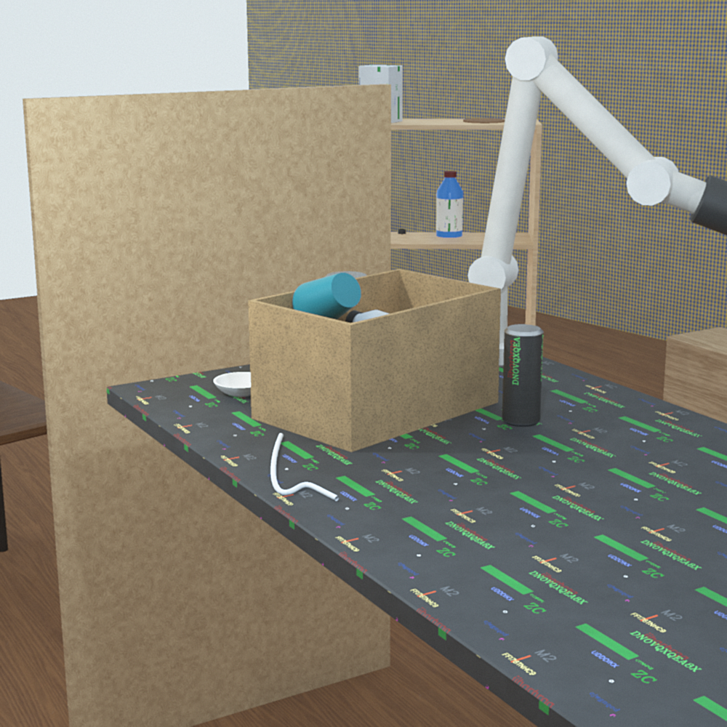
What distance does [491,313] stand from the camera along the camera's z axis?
5.936 ft

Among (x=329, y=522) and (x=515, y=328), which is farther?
(x=515, y=328)

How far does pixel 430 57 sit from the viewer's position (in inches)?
239.21

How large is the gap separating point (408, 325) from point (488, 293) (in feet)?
0.544

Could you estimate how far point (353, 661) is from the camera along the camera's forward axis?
2.680m

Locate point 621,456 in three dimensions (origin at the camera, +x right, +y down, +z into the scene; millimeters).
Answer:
(331, 119, 1636)

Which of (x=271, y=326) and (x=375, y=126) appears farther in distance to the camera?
(x=375, y=126)

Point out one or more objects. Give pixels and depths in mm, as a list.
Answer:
- cup (328, 296): 1737 mm

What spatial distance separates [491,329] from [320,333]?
287mm

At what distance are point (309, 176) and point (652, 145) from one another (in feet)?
10.493

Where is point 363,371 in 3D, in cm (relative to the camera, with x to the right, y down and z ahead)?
(0.0, 1.0, 164.3)

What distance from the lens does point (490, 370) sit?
183.2 cm

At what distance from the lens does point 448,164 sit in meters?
6.117

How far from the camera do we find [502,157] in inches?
77.15

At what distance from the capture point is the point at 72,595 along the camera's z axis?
2.311m

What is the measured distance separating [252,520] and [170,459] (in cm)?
22.7

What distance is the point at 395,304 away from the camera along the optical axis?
6.398 feet

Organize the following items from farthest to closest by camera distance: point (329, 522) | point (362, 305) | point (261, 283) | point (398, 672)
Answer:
point (398, 672), point (261, 283), point (362, 305), point (329, 522)
